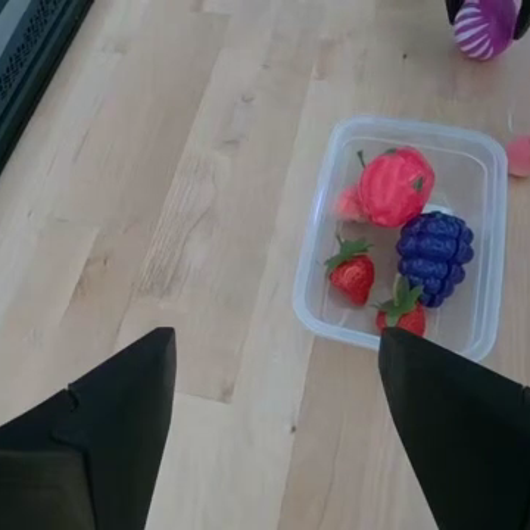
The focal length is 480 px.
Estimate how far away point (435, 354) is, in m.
0.09
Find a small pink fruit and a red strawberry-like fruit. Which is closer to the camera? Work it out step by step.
Small pink fruit: at (526, 147), depth ~ 36.2 cm
Red strawberry-like fruit: at (349, 267), depth ~ 32.8 cm
Comparison: 32.8 < 36.2
Closer: red strawberry-like fruit
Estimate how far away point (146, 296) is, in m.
0.37
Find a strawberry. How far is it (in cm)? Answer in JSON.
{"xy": [399, 311], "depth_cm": 31.6}
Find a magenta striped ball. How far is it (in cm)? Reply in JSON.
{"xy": [485, 39], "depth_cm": 40.6}
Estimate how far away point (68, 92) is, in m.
0.46
